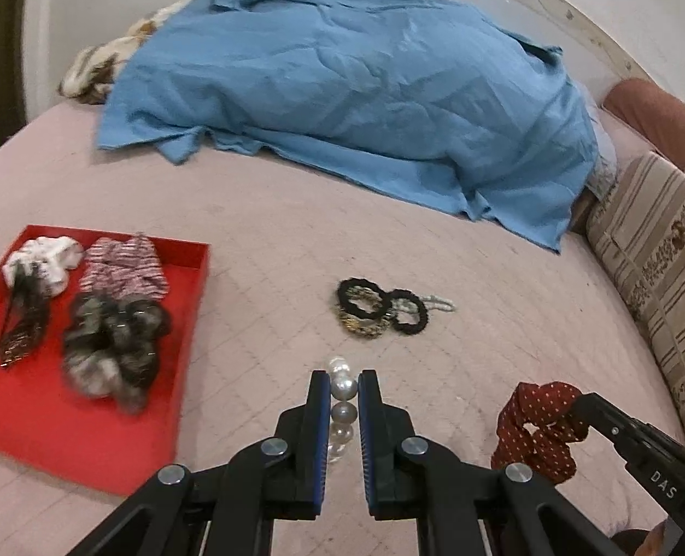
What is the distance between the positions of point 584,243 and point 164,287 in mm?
931

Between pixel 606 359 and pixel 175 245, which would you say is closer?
pixel 175 245

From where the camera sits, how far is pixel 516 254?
1.789 feet

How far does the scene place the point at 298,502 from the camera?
0.064m

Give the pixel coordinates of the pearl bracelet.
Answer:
(340,403)

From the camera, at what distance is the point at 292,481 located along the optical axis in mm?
70

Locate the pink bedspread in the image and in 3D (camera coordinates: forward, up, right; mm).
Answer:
(485, 310), at (415, -42, 189)

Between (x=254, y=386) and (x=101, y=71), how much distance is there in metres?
0.686

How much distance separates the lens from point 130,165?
42.0cm

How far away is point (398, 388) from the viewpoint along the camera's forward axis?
11.80 inches

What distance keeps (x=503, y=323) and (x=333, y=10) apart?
0.697 meters

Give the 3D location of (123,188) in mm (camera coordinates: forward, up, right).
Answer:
(382, 127, -302)

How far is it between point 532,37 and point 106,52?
1062mm

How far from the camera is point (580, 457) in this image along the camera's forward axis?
0.910ft

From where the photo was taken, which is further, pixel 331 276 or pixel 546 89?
pixel 546 89

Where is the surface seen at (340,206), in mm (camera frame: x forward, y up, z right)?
(484, 104, -2)

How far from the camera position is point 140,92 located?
45.1 centimetres

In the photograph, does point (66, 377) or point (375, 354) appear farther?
point (375, 354)

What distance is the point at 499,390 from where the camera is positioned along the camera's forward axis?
0.328 metres
